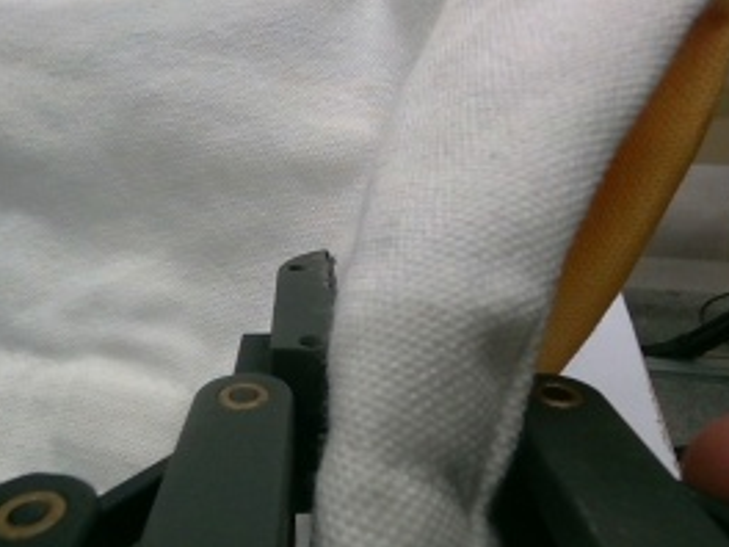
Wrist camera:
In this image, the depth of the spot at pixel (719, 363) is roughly 1.37 m.
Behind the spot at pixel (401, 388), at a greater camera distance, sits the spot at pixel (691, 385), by 1.25 m.
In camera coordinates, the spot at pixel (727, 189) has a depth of 2.16 m.
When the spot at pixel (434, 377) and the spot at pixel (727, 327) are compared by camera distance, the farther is the spot at pixel (727, 327).
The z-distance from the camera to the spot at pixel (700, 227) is 1.93 m.
